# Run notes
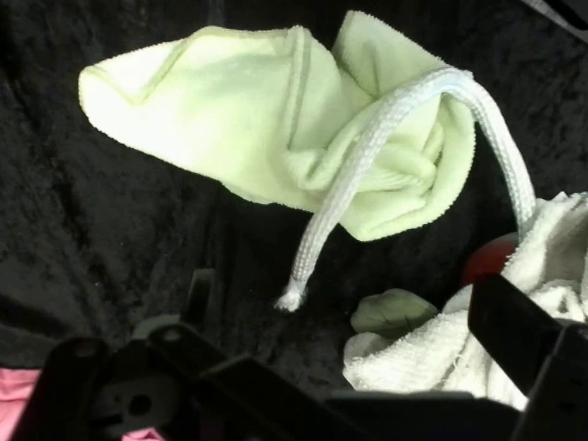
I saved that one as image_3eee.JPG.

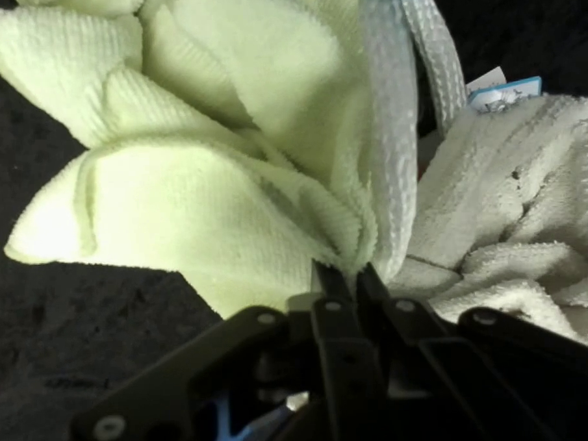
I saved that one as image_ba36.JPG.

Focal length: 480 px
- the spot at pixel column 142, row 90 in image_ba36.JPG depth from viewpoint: 17 cm
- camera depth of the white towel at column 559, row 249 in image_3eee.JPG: 30 cm
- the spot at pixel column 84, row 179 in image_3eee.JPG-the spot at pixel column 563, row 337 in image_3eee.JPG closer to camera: the spot at pixel column 563, row 337 in image_3eee.JPG
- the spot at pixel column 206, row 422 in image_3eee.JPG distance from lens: 9 cm
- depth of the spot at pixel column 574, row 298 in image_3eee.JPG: 28 cm
